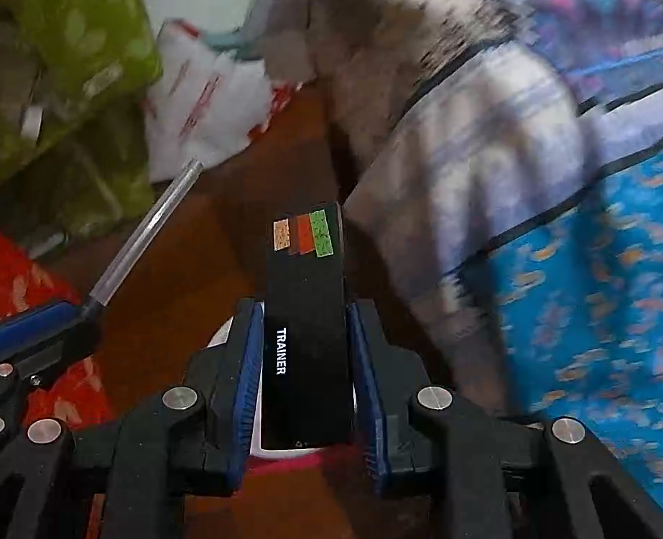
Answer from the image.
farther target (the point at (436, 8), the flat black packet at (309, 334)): The point at (436, 8).
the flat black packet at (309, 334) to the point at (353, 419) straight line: 2.6 centimeters.
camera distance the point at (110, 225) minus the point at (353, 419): 71.5 centimeters.
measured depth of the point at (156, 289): 77.7 centimeters.
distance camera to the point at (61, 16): 39.8 centimeters.
